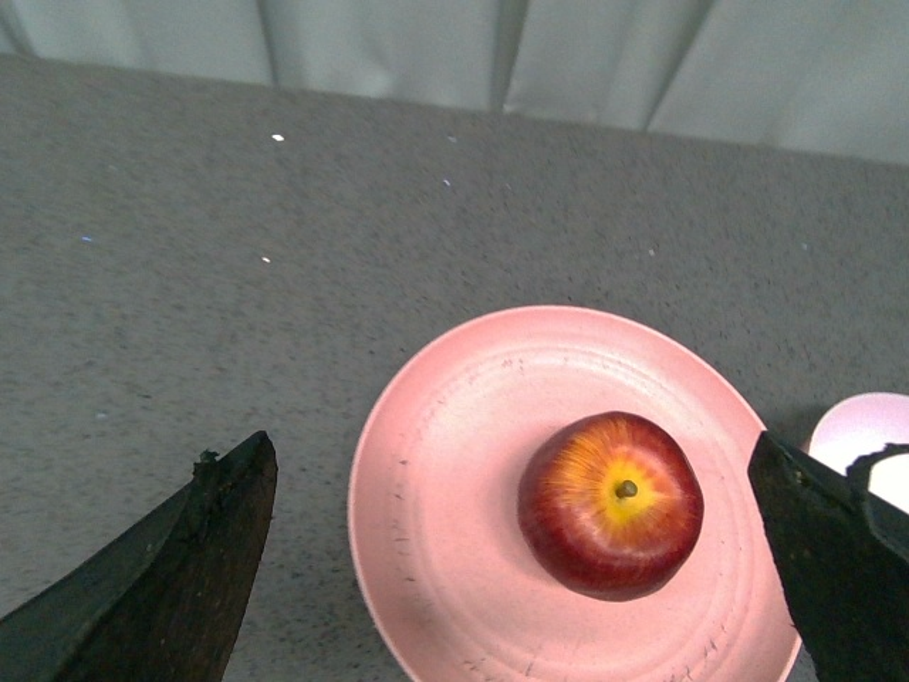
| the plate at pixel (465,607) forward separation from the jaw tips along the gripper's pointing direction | 9.5cm |
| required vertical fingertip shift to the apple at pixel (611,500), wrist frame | down 10.6cm |
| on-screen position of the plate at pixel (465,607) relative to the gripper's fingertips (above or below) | below |
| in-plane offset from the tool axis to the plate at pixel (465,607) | left 0.4cm, down 17.7cm |
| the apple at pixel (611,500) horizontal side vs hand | right |
